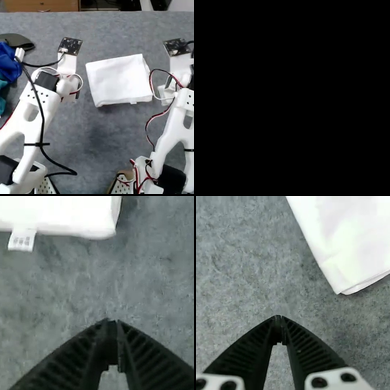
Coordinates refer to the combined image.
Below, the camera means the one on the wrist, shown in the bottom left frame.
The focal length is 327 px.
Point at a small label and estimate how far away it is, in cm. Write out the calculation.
Location: (20, 240)
Endpoints: (9, 238), (34, 240)
Size in the image = sqrt((34 - 9)**2 + (240 - 238)**2) = 25 px
True size ~ 1.6 cm
Depth = focal length * true size / size in the image = 327 * 1.6 / 25 = 20.9 cm
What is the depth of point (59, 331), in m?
0.232
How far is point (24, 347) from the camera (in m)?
0.231
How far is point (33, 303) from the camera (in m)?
0.226
